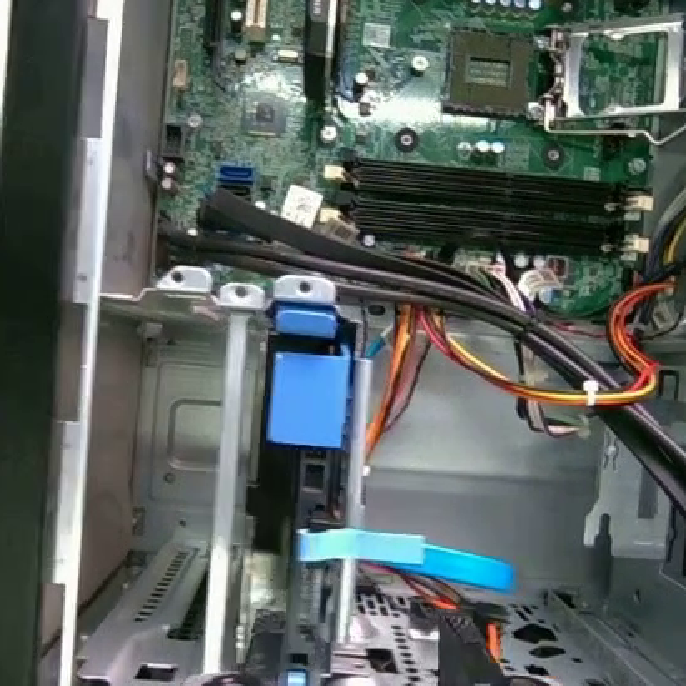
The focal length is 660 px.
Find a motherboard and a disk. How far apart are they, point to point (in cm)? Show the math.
Motherboard: pixel (460, 87), depth: about 32.6 cm
Disk: pixel (305, 407), depth: about 18.8 cm
Offset in the image plane: about 16.9 cm
Depth offset = 32.6 - 18.8 = 13.8 cm
Distance = sqrt(offset in the image plane^2 + depth offset^2) = sqrt(16.9^2 + 13.8^2) = 21.8 cm
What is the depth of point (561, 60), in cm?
32.5
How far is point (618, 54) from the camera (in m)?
0.330
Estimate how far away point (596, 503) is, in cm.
29.2
